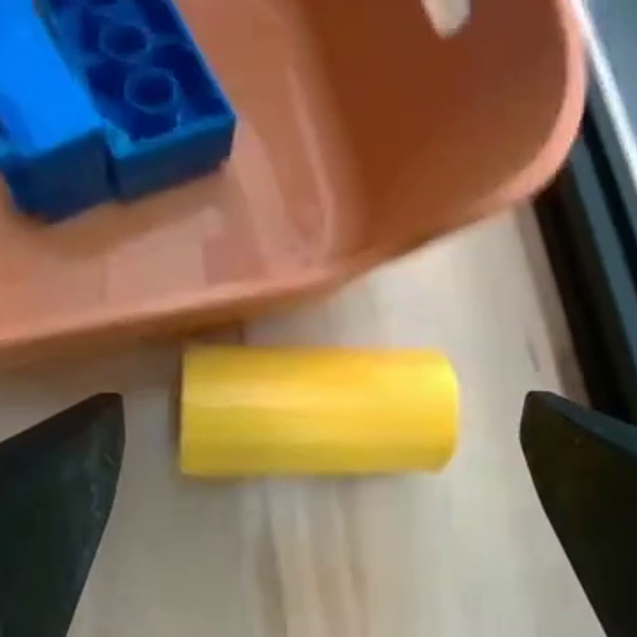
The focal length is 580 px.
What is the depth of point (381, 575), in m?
0.148
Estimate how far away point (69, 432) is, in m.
0.087
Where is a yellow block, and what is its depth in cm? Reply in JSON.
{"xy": [315, 411], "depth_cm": 12.9}
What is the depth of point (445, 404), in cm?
13.4
